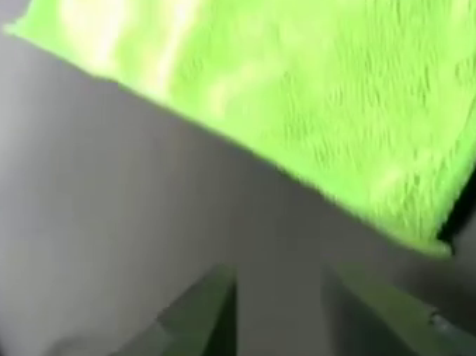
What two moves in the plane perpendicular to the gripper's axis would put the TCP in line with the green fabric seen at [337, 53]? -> 19 mm to the right / 52 mm up
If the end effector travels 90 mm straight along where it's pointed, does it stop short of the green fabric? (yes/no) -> no
